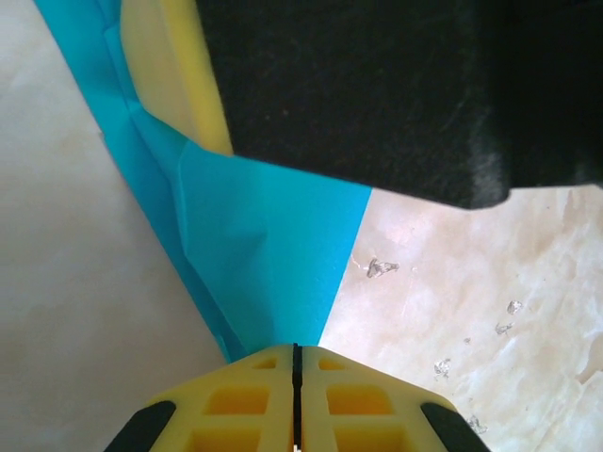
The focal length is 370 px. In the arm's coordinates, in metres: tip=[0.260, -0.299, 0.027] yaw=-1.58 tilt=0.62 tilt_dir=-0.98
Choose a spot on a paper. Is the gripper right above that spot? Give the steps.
Paper: at (264, 245)
Where the gripper would land: (279, 349)
Error right in the picture ~ -0.005 m
Error up in the picture ~ 0.030 m
Picture right, in the arm's axes = (cos(yaw), sin(yaw)) = (cos(-1.58), sin(-1.58)) = (-0.009, -1.000)
Picture up, in the arm's axes = (-sin(yaw), cos(yaw)) = (1.000, -0.009)
Move = error right * picture right + error up * picture up = -0.005 * (-0.009, -1.000) + 0.030 * (1.000, -0.009) = (0.030, 0.005) m
New position = tip + move = (0.260, -0.299) + (0.030, 0.005) = (0.290, -0.294) m
Length of the move = sqrt(0.030**2 + 0.005**2) = 0.030 m
Lined up (within 0.02 m)? 0.030 >= 0.02, so no
